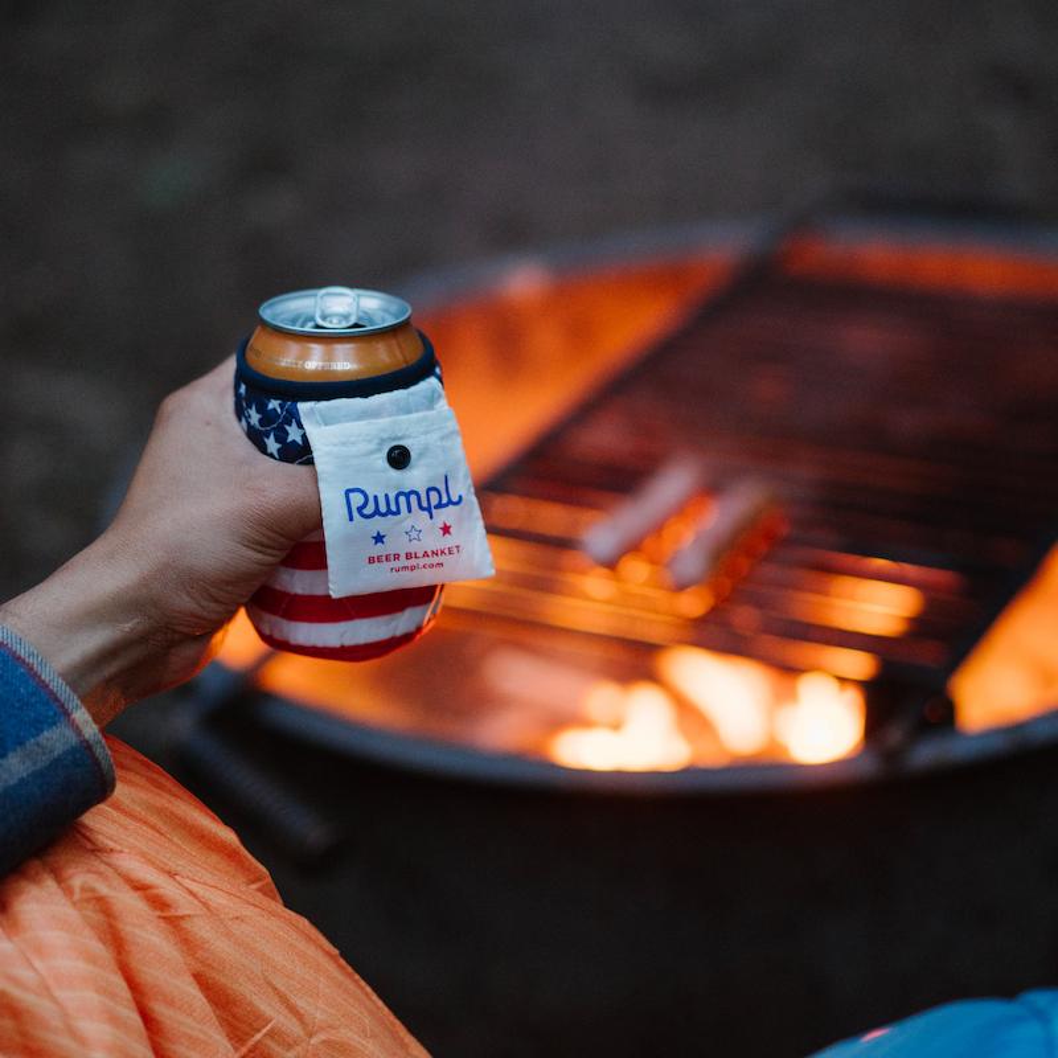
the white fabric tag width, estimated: 6.7 cm.
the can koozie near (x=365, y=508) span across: 7.8 cm.
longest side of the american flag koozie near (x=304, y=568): 11.2 cm.
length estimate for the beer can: 13.1 cm.
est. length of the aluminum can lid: 5.4 cm.
